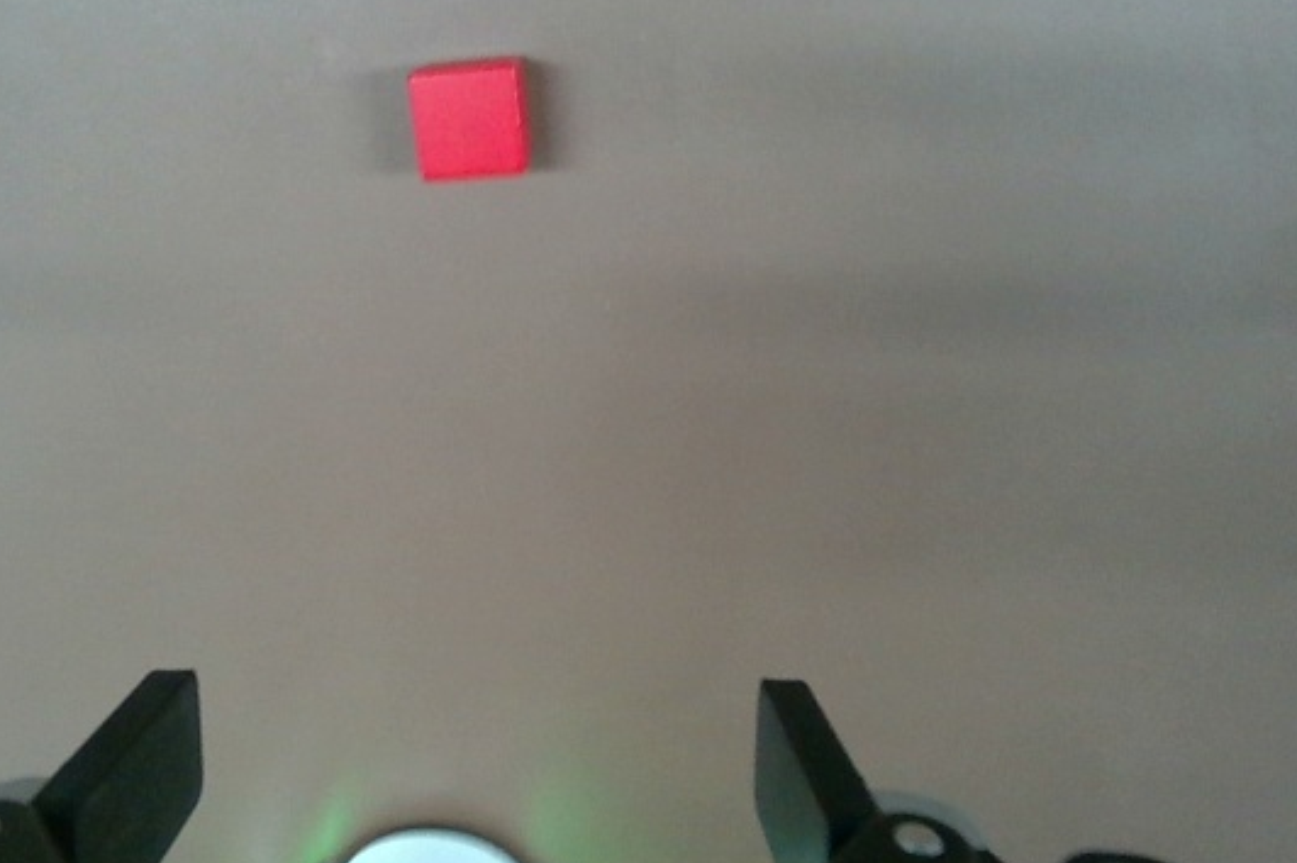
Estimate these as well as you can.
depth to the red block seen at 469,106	43 centimeters
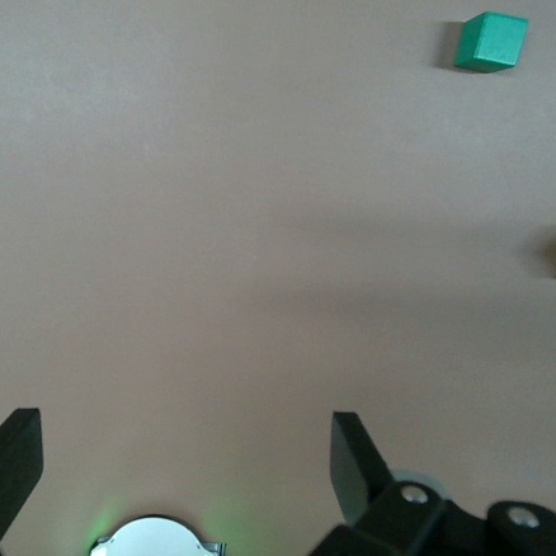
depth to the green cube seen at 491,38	54 centimeters
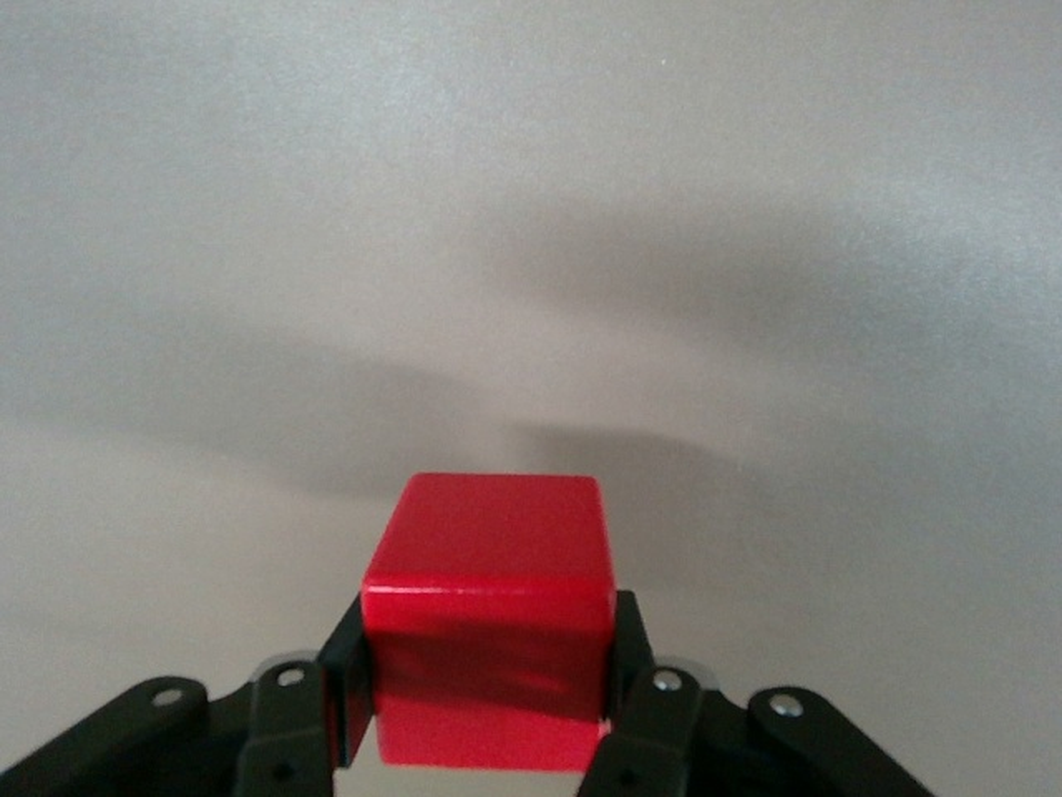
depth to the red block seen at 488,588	12 centimeters
